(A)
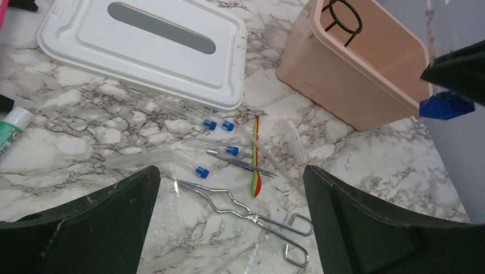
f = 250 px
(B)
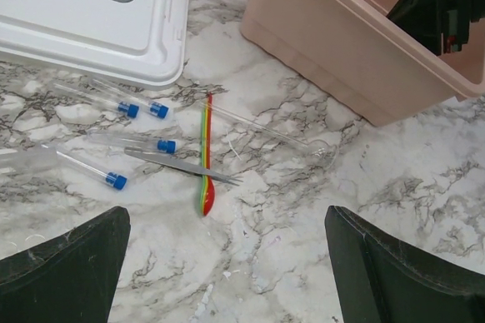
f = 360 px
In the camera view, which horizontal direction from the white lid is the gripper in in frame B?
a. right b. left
a

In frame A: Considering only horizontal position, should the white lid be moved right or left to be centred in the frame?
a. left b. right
b

